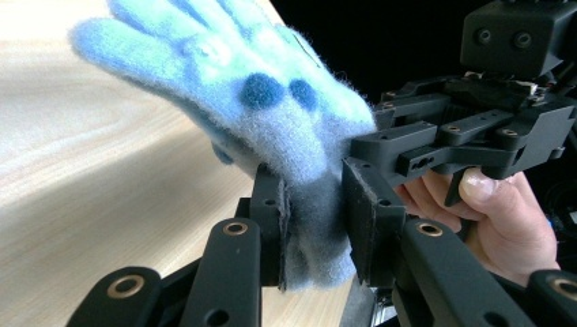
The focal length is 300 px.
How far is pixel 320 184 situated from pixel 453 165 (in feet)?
0.269

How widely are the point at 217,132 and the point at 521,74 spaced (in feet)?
0.552

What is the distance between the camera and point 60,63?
170 millimetres

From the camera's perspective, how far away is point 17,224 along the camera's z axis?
0.419 feet

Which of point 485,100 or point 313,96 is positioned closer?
point 313,96

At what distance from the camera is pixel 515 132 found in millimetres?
127

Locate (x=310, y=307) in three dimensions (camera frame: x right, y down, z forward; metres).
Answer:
(0.018, 0.115, 0.236)

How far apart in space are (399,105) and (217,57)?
11.3cm

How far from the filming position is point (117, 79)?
0.193 m

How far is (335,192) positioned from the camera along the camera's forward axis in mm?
88

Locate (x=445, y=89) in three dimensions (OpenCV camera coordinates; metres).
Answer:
(0.096, -0.045, 0.179)

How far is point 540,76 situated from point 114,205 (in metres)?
0.237

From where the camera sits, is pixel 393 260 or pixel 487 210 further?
pixel 487 210

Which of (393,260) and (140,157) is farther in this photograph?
(140,157)

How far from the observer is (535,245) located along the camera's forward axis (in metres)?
0.173

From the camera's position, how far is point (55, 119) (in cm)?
15.6

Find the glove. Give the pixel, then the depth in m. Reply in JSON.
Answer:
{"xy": [259, 96], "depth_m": 0.082}

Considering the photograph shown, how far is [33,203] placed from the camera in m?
0.135
